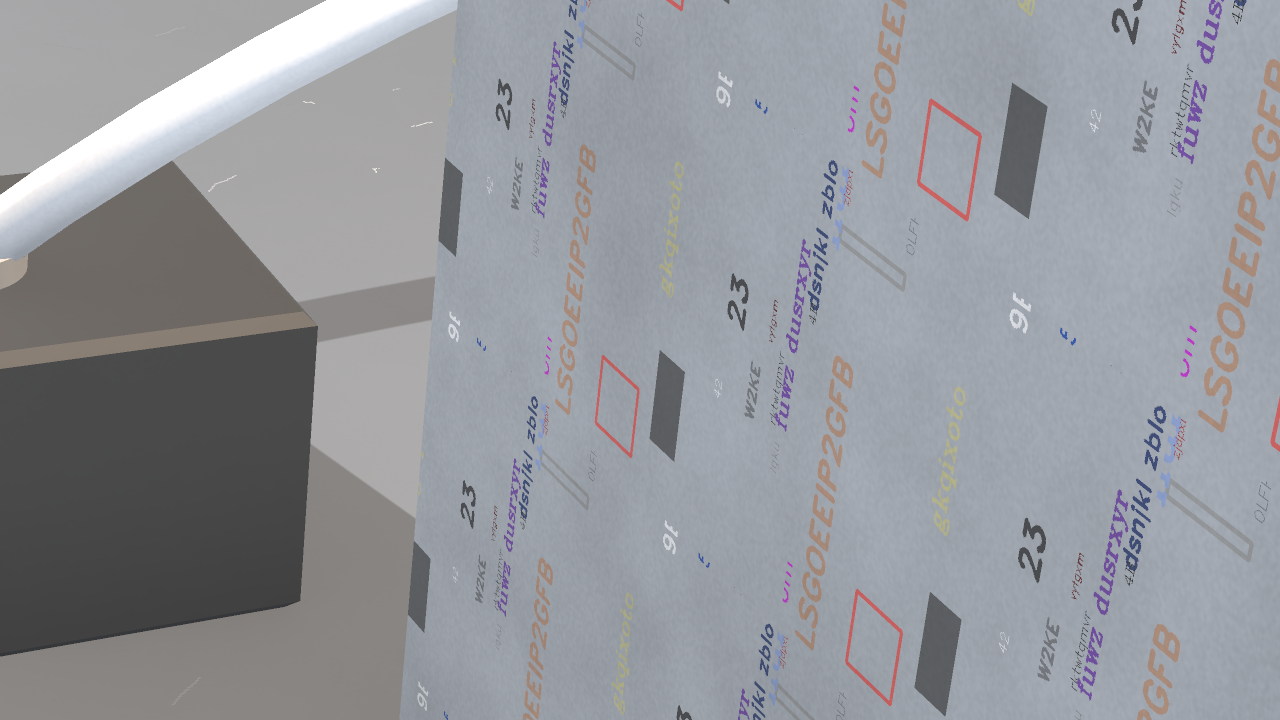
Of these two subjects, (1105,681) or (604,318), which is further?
(604,318)

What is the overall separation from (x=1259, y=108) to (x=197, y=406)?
0.266 m

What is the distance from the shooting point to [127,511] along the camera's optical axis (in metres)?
0.572

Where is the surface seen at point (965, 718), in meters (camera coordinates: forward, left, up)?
(0.406, -0.039, -0.043)

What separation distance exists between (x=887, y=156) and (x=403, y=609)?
222 mm

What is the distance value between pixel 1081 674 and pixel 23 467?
0.759 ft

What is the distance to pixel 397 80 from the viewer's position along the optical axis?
32.08 inches

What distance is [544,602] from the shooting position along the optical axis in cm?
50.0

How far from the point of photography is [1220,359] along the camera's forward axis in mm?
354

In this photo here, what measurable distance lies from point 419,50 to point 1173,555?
490 millimetres

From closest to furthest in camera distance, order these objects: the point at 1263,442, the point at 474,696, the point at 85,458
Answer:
the point at 1263,442
the point at 474,696
the point at 85,458

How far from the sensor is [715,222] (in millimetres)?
440

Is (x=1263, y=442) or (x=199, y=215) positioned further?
(x=199, y=215)

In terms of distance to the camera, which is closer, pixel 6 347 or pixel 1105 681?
pixel 1105 681

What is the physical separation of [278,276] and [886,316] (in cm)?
32.5

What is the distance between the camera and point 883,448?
41.3 cm

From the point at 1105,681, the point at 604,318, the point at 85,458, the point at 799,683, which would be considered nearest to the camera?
the point at 1105,681

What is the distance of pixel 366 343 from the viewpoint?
69.2 centimetres

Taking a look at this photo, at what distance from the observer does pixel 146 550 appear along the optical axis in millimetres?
577

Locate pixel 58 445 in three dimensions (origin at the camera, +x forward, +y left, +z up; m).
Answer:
(0.560, 0.095, -0.014)

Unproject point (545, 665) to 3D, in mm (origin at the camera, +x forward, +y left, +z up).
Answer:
(502, 14, -45)

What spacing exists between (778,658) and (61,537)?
0.170 m

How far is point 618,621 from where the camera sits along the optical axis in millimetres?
480
